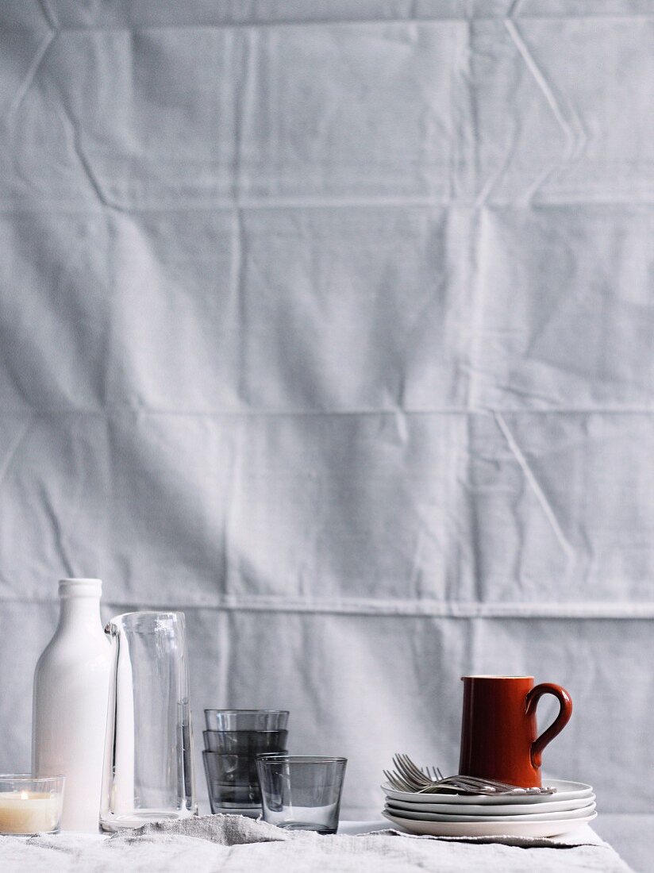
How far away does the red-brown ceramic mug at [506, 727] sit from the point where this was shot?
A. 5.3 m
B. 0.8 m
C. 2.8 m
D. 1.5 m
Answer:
D.
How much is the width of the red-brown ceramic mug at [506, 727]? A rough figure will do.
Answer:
0.1 m
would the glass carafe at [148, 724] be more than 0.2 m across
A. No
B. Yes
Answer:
A.
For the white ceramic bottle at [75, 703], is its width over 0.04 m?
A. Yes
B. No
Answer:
A.
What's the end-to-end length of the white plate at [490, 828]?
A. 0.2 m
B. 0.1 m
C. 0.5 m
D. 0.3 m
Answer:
A.
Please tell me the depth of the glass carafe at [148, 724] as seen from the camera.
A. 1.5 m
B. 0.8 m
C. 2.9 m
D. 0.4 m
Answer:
A.
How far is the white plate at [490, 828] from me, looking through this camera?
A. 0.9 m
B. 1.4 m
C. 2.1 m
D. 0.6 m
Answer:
B.
